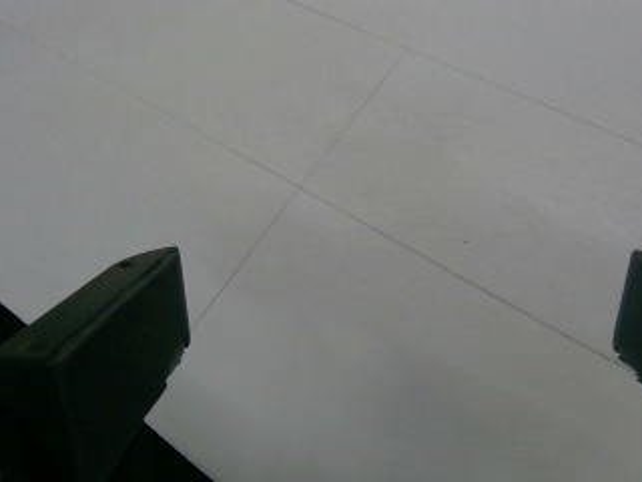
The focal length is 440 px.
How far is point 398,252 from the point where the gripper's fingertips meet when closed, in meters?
0.07

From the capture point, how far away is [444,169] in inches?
7.36

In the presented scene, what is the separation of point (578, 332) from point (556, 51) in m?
0.14

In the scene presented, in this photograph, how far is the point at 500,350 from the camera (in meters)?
0.15

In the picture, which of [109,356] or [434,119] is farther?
[434,119]

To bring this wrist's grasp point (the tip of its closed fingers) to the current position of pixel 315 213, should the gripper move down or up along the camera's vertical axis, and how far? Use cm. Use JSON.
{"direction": "up", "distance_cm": 2.0}

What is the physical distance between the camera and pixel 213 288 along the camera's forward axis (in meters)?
0.18

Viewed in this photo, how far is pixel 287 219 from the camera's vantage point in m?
0.19

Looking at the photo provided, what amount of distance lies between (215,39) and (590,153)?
195 mm

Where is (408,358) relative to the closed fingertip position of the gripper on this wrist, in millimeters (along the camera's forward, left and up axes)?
(49, -14, -35)

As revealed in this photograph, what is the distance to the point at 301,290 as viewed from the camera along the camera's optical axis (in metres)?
0.18

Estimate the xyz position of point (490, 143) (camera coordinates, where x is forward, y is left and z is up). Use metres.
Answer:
(0.188, -0.076, 0.043)

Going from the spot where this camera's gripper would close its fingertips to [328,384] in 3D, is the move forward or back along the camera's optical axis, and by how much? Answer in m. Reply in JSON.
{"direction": "forward", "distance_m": 0.049}

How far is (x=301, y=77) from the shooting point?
21.8cm

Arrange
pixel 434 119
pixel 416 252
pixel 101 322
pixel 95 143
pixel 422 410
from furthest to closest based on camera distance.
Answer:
pixel 95 143 → pixel 434 119 → pixel 416 252 → pixel 422 410 → pixel 101 322

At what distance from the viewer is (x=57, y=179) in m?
0.22

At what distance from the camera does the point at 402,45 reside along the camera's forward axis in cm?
21.7

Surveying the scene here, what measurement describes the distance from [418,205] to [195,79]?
13.3 cm

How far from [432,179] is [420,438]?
0.339 ft

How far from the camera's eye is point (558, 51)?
7.93 inches

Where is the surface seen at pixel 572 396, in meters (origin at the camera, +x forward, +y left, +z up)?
(0.146, -0.089, -0.055)

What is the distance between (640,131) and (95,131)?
25.5 centimetres

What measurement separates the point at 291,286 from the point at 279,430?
0.05 meters

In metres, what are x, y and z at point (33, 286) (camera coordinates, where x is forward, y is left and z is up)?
(0.196, 0.122, -0.019)

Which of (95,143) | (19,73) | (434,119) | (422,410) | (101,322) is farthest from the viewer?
(19,73)

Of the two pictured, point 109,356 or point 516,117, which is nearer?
point 109,356

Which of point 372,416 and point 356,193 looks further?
point 356,193
